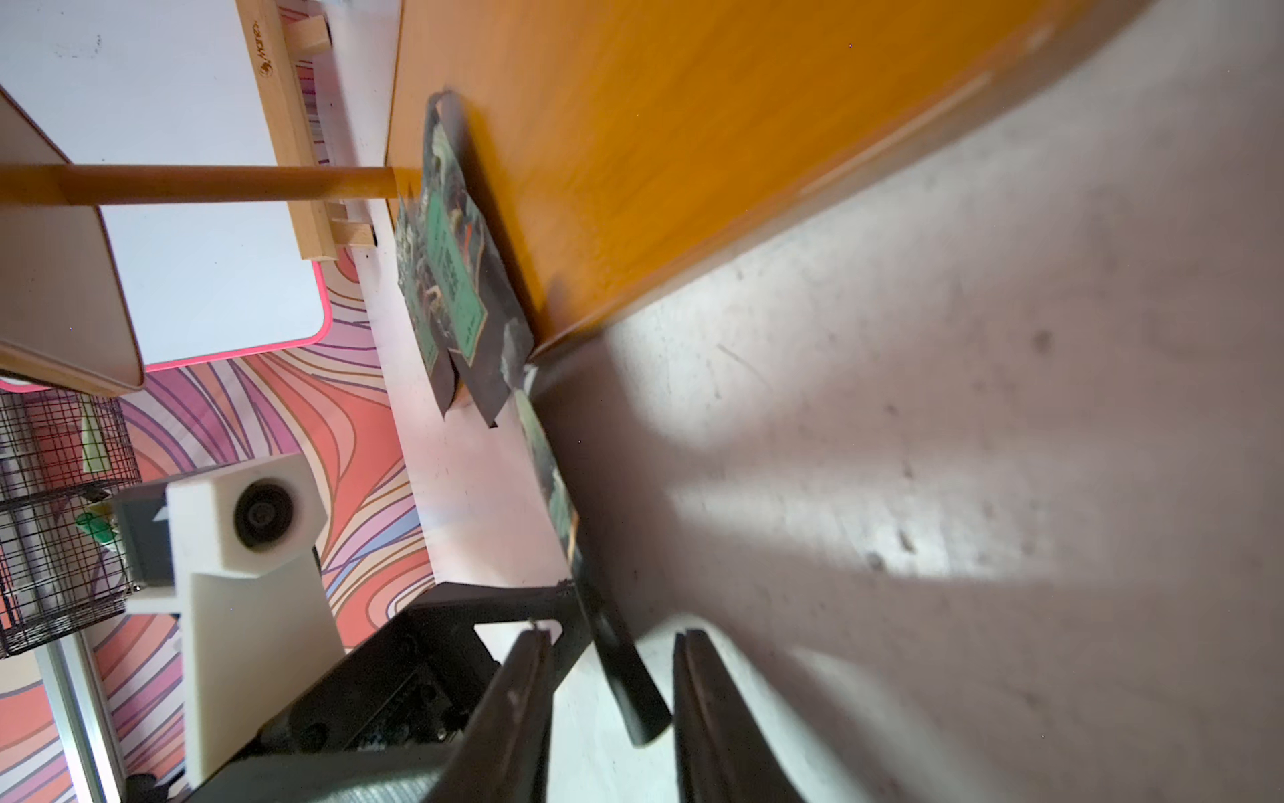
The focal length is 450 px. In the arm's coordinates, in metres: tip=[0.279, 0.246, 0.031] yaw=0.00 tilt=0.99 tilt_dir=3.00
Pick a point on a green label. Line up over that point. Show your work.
Green label: at (448, 263)
Where the gripper would land: (633, 651)
Gap right in the picture: about -0.115 m
Gap up in the picture: about 0.068 m
Picture right, in the arm's axes = (cos(yaw), sin(yaw)) = (cos(0.00), sin(0.00)) = (1.000, 0.000)
Picture up, in the arm's axes = (-sin(yaw), cos(yaw)) = (0.000, 1.000)
Move = gap right * picture right + gap up * picture up = -0.115 * (1.000, 0.000) + 0.068 * (0.000, 1.000) = (-0.115, 0.068) m
Target = tip + move = (0.279, 0.246) + (-0.115, 0.068) = (0.164, 0.314) m
Length of the move = sqrt((-0.115)^2 + 0.068^2) = 0.134 m
Already lined up (within 0.02 m)? 0.134 >= 0.02, so no
